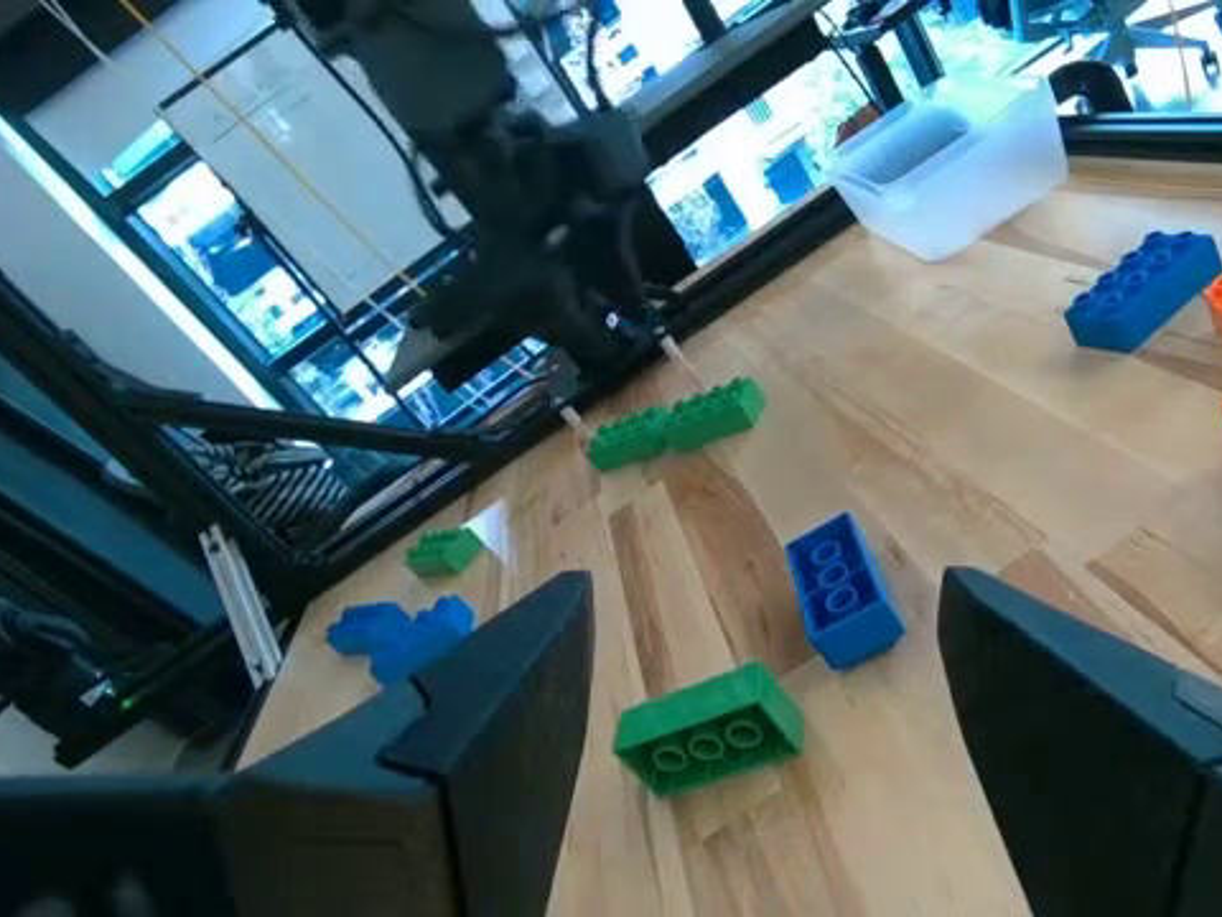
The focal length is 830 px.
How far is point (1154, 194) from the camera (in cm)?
47.5
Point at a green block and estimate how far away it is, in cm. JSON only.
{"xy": [714, 729], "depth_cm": 29.8}
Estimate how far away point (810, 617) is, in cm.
31.8
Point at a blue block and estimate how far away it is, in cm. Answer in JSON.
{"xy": [1167, 271], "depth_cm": 37.4}
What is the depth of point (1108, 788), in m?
0.069
